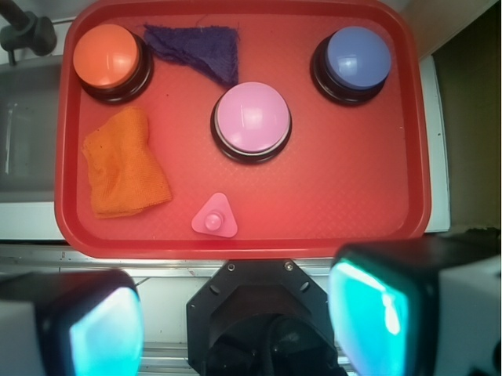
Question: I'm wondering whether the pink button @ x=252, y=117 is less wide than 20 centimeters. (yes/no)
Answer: yes

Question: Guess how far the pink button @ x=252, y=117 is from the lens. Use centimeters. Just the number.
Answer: 25.4

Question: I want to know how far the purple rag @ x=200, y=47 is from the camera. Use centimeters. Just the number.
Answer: 27.5

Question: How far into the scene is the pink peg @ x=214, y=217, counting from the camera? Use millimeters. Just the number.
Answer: 268

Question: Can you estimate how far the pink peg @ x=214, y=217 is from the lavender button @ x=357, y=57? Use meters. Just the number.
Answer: 0.223

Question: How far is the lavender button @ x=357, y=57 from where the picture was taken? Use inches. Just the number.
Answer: 10.2

